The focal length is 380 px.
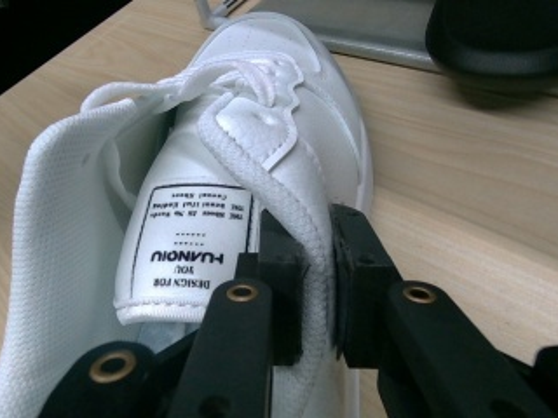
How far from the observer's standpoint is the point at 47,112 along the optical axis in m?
0.34

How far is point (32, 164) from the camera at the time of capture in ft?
0.27

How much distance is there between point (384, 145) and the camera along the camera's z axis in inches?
8.35

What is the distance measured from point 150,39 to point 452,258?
342mm

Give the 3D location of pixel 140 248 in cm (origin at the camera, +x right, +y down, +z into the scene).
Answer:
(-3.4, 1.0, 9.3)

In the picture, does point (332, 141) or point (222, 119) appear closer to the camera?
point (222, 119)

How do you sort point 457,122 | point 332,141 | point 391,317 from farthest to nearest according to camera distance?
point 457,122 → point 332,141 → point 391,317

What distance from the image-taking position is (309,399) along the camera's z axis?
0.08 metres

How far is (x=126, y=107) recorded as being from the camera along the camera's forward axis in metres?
0.10

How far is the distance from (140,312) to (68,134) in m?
0.04

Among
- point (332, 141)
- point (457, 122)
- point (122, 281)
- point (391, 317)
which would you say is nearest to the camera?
point (391, 317)

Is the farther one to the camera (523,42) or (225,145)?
(523,42)

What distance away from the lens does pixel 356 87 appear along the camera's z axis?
0.809ft

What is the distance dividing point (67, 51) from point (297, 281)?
1.454 ft

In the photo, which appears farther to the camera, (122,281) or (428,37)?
(428,37)

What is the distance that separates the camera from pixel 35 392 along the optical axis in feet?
0.26

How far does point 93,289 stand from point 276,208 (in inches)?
1.99

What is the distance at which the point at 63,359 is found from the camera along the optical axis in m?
0.09

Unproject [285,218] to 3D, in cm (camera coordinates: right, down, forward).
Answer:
(0.1, 0.2, 9.1)

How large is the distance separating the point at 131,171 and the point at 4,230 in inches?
7.81

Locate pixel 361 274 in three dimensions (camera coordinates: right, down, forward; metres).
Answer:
(0.016, 0.013, 0.075)

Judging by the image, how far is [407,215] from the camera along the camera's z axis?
0.601 feet
